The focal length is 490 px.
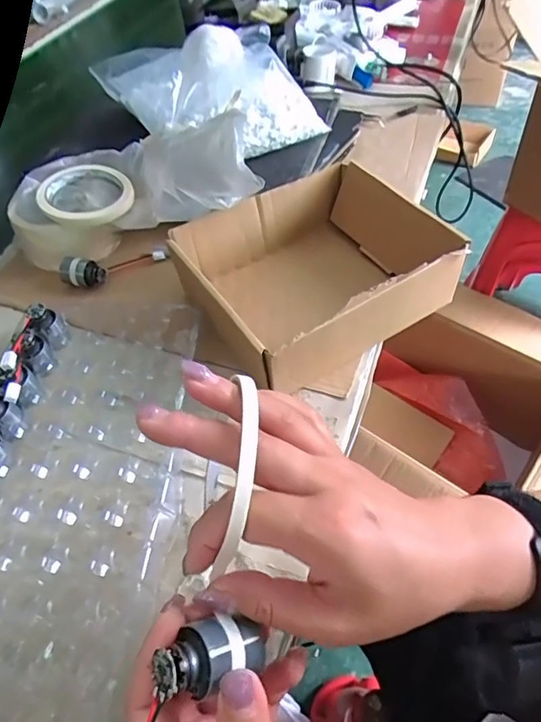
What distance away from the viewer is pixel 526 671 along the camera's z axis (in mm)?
230

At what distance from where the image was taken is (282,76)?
555mm

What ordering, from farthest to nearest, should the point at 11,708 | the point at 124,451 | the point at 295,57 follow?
the point at 295,57
the point at 124,451
the point at 11,708

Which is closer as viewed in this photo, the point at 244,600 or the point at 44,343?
the point at 244,600

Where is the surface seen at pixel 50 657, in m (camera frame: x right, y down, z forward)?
(-0.137, 0.185, 0.305)

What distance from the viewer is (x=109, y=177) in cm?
53.5

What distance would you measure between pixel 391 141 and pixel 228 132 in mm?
327

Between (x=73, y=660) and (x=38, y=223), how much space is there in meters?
0.40

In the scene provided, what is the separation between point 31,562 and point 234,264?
0.32 metres

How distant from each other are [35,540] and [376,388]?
87.5 cm

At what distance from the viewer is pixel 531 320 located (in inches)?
41.07

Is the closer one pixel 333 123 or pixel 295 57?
pixel 333 123

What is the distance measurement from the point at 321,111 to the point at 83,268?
0.35 m

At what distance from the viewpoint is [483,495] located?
0.27m

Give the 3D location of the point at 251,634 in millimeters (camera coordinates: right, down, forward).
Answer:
(-8, 120, 214)

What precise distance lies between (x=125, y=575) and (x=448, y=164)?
1859mm

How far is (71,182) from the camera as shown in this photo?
53.4 cm

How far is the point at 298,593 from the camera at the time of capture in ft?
0.69

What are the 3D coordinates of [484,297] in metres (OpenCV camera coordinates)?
(0.477, -0.142, 1.091)

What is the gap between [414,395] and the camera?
3.597 ft

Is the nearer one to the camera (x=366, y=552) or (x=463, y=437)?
(x=366, y=552)

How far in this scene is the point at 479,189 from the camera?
1732 mm

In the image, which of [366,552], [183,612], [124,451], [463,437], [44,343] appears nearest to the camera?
[366,552]
